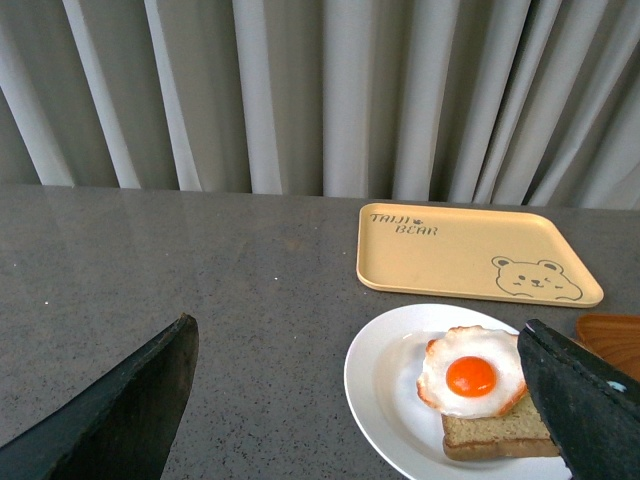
How far does the round white shallow plate at (385, 401) lie from the point of view of this shot? In millimetres, please. No need to be exact. Digits only.
354
Camera-to-dome-edged brown bread slice at (490, 435) range? In millimetres, please. No need to be exact. Digits only.
309
Is the surface at (237, 268) nearer to the point the photo was taken from than the white-and-orange fried egg at (470, 375)?
no
Camera-to-surface at (245, 198) range? In millimetres, please. No need to be exact. Digits only.
738
camera to the surface at (433, 37) distance pls
In millimetres, please. No need to be exact. Digits only.
557
What's the depth to the surface at (58, 107)? In millimetres, please. No need to be exact. Digits only.
692
Please determine how far apart the dome-edged brown bread slice at (490, 435) and the round white shallow plate at (385, 401) are. In millimetres, please. No need to be exact. Digits only.
88
Quick one: depth of the surface at (286, 256)? In millimetres, please. No need to be exact. Digits only.
569
